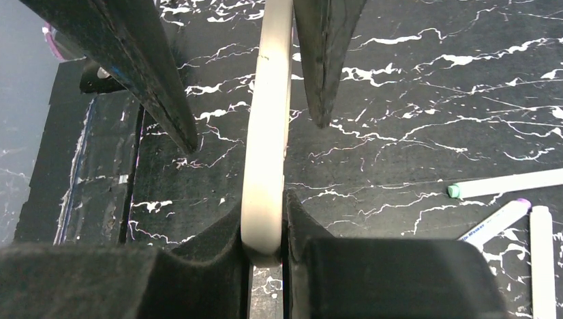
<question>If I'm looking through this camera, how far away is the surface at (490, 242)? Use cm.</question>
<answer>23.4 cm</answer>
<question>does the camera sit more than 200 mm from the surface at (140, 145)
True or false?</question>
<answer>true</answer>
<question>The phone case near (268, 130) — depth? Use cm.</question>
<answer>9.4 cm</answer>
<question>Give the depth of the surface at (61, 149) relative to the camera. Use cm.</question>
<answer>33.8 cm</answer>
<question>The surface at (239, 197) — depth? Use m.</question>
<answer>0.282 m</answer>
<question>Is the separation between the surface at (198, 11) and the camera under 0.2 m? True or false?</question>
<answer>false</answer>
